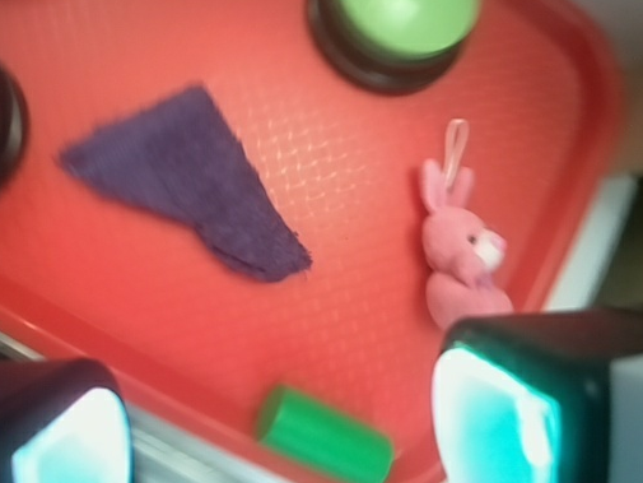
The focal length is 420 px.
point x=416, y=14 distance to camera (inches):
8.5
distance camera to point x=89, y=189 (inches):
8.2
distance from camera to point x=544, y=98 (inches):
10.4
